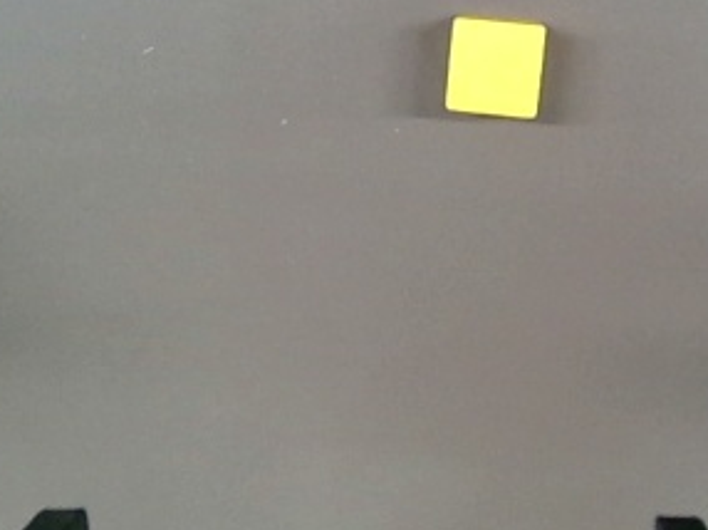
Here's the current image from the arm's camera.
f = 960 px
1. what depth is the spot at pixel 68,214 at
approximately 24.0 inches
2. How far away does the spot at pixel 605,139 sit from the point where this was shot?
approximately 21.6 inches
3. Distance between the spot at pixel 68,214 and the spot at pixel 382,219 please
approximately 7.7 inches
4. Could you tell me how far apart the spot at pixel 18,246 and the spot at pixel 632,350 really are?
approximately 15.3 inches
